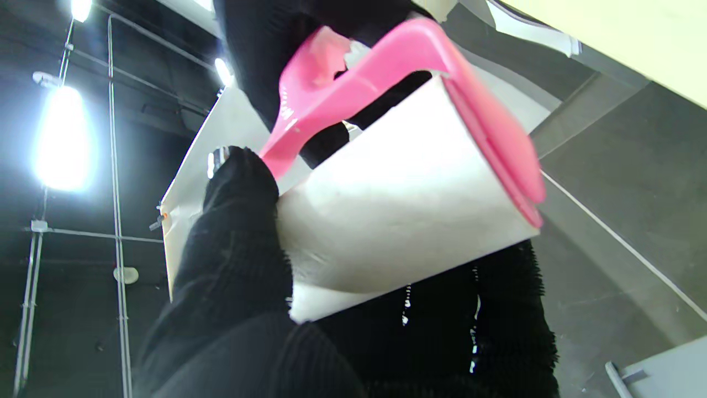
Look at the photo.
The camera sees the surface at x=48, y=203 at a depth of 233.2 centimetres.
The camera sees the surface at x=492, y=68 at a depth of 57.9 centimetres.
The camera sees the surface at x=647, y=344 at a depth of 34.8 centimetres.
